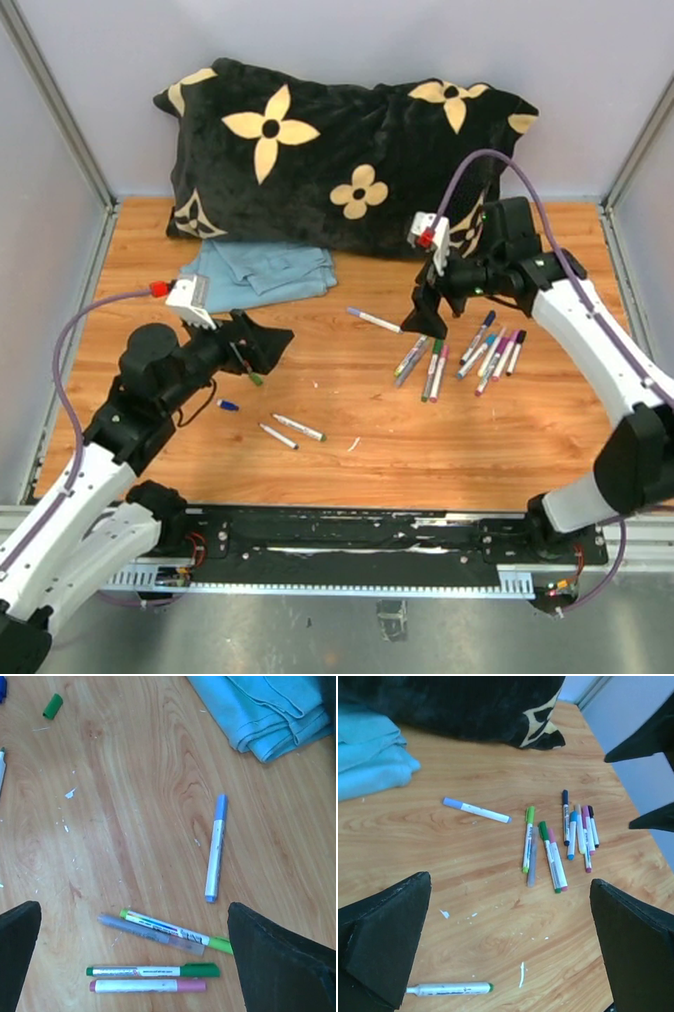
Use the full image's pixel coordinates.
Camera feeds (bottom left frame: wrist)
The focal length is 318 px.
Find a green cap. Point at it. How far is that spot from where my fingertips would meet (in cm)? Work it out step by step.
Where the fingertips would meet: at (132, 911), depth ≈ 14.9 cm
Green cap: at (53, 707), depth ≈ 38.4 cm
Forward = object depth - fingertip depth = 38.4 - 14.9 = 23.5 cm
Right of the fingertips ≈ -10.8 cm
Down from the fingertips ≈ -21.8 cm
Total distance = sqrt(forward^2 + right^2 + down^2) = sqrt(23.5^2 + (-10.8)^2 + (-21.8)^2) = 33.8 cm
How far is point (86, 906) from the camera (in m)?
0.35
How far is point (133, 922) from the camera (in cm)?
34.7
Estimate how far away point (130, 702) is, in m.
0.39
